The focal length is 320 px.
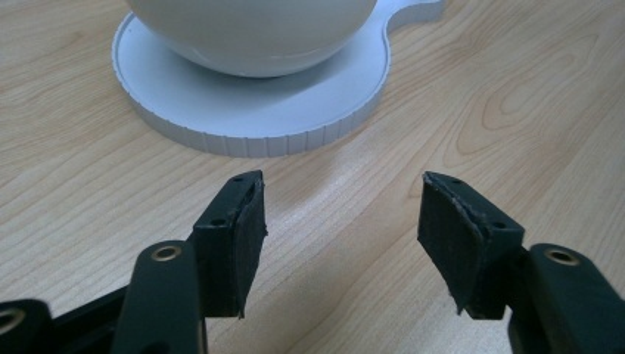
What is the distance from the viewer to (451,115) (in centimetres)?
19.7

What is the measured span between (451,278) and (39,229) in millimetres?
161

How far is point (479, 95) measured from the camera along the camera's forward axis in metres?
0.210

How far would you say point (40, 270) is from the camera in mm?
126

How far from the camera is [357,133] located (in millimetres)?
182

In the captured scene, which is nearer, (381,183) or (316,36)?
(316,36)

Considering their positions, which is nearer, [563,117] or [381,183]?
[381,183]

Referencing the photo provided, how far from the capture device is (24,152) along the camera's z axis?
155mm

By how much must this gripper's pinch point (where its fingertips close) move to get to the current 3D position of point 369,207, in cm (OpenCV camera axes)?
(1.8, 0.7, 4.3)

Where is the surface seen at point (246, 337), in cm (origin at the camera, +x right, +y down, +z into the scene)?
(-2.5, 6.0, 12.0)

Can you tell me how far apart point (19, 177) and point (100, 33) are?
0.369 ft

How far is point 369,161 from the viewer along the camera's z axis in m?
0.172

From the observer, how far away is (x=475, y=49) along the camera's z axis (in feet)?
0.781

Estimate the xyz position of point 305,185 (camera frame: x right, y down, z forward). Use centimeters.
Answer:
(-0.3, 0.4, 16.0)

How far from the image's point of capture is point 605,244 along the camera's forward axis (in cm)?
15.6

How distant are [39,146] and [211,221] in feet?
0.469

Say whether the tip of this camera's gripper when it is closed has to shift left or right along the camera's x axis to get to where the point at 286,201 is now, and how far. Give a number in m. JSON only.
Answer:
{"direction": "left", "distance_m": 0.022}

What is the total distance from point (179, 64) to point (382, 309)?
0.165 meters

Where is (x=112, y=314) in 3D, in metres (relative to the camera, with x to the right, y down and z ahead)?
(-0.040, 0.028, 0.064)

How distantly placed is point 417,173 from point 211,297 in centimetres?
12.8

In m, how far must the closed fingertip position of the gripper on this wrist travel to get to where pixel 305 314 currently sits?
0.051

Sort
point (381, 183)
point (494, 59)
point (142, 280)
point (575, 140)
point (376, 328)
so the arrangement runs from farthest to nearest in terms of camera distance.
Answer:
1. point (494, 59)
2. point (575, 140)
3. point (381, 183)
4. point (376, 328)
5. point (142, 280)

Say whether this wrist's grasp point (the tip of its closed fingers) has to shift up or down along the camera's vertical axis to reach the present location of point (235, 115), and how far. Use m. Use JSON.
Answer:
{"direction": "up", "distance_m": 0.039}

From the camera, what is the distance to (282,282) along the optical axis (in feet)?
0.436

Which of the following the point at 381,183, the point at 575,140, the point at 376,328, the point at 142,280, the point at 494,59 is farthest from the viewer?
the point at 494,59

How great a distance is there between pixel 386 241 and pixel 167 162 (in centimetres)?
11.3

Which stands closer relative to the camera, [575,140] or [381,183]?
[381,183]
